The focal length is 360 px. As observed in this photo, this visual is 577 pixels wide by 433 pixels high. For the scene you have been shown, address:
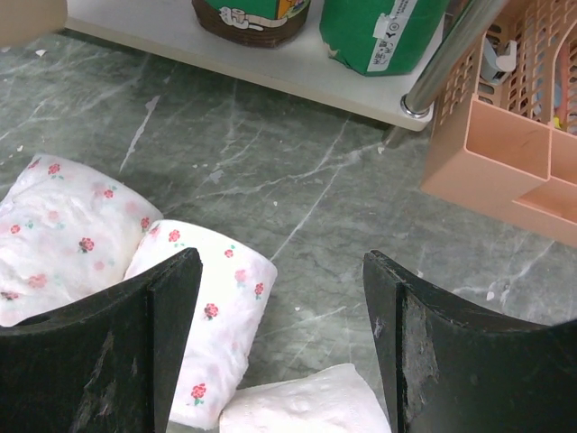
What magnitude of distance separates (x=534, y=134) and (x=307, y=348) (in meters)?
0.305

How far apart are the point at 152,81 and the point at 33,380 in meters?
0.407

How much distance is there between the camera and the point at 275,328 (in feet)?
1.064

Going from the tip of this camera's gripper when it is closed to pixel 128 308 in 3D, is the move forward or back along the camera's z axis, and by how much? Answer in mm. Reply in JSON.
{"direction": "back", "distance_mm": 67}

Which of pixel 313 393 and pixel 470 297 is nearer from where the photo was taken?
pixel 313 393

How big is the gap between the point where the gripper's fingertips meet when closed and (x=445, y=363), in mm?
84

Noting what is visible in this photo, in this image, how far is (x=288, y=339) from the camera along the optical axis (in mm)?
322

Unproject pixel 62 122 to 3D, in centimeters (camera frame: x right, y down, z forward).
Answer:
(-24.5, -9.6, 36.9)

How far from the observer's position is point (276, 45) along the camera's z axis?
35.4 cm

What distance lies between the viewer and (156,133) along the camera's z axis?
379 millimetres

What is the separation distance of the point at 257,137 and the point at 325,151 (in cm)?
7.8

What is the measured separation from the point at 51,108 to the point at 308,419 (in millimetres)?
390

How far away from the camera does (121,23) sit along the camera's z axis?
0.344m

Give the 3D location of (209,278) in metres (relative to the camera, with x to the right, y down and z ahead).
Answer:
(-0.056, 0.042, 0.231)

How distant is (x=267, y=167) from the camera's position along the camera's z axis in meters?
0.382

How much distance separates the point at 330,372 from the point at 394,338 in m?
0.183

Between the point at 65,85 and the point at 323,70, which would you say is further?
the point at 65,85

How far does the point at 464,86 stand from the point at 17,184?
413mm

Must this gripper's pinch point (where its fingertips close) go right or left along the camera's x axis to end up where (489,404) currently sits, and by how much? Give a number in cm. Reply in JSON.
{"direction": "right", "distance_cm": 3.8}

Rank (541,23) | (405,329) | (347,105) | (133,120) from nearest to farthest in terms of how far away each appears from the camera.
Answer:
(405,329)
(347,105)
(133,120)
(541,23)

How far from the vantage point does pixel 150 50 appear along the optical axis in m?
0.352

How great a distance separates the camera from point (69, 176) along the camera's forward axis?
241mm

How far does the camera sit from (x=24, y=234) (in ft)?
0.739

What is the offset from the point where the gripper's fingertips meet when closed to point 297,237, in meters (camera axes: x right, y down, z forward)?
(0.005, 0.007, 0.209)

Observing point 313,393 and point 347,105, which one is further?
point 347,105

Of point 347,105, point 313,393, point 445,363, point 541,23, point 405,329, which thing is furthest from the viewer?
point 541,23

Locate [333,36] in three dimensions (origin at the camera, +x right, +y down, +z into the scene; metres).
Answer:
(0.037, -0.173, 0.344)
